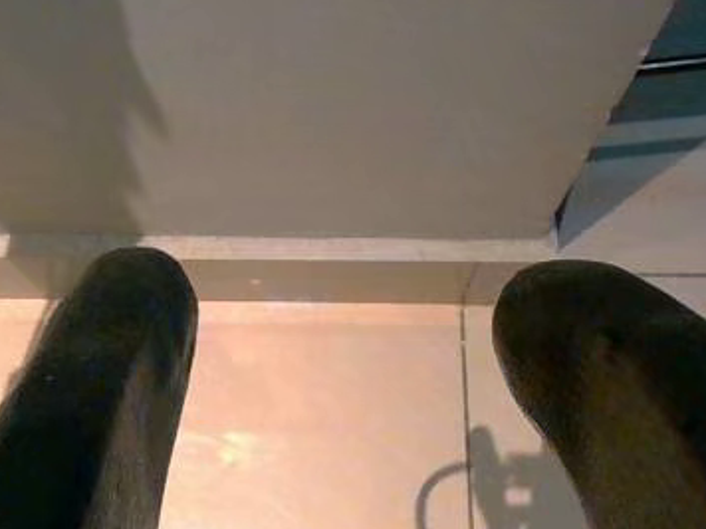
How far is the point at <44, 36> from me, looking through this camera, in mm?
Around 383 mm.
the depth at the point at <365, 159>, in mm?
It's roughly 494 mm from the lens.
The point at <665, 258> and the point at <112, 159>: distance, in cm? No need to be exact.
I'd say 48 cm.
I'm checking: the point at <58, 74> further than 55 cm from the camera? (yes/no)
No.
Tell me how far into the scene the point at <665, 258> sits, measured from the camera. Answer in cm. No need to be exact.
I'd estimate 71 cm.
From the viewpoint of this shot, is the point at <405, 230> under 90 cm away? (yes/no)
Yes.
